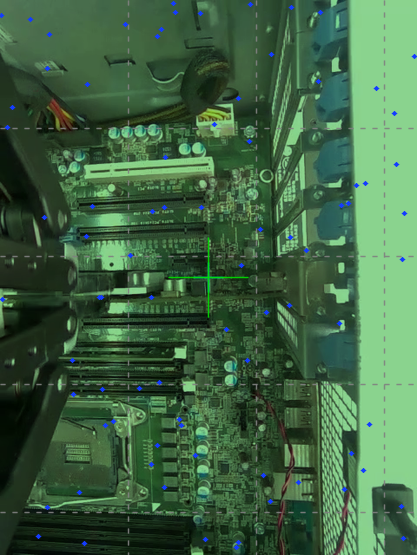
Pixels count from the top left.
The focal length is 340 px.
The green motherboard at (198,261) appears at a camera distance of two hundred thirty millimetres.
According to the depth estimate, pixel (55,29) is one hundred fifty-three millimetres from the camera.
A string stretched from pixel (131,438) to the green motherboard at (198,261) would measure one hundred thirty-two millimetres.
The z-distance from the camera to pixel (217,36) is one hundred fifty-nine millimetres.
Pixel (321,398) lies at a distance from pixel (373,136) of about one hundred fifty-three millimetres.
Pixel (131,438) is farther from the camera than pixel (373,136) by one hundred sixty-one millimetres.
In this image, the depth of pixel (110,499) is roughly two hundred forty-two millimetres.
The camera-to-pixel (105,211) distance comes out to two hundred thirty-eight millimetres.
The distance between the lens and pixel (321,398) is one hundred eighty-nine millimetres.
